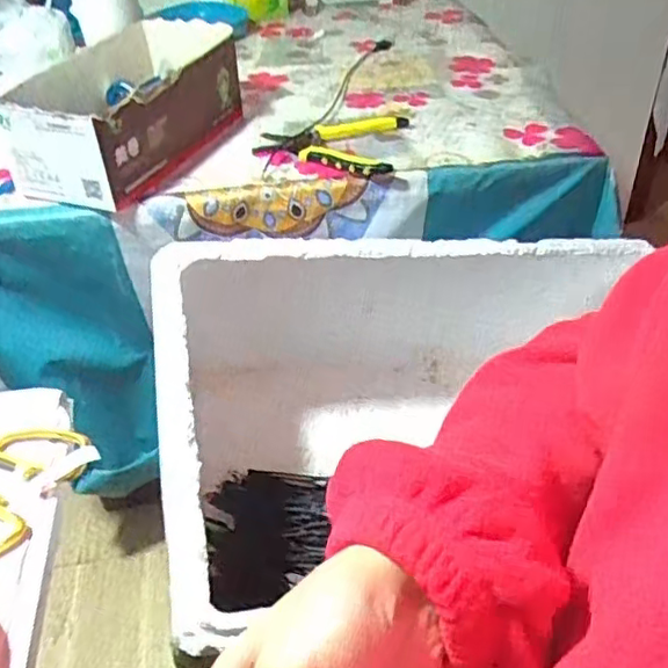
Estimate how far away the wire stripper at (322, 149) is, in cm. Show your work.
Edge pixels: (253, 148), (406, 128)
Physical size ~ 16.9 cm
Size in pixels = sqrt((406 - 253)**2 + (148 - 128)**2) = 154 px
Focal length ~ 710 px
Depth = focal length * physical size / size in pixels = 710 * 16.9 / 154 = 77.9 cm
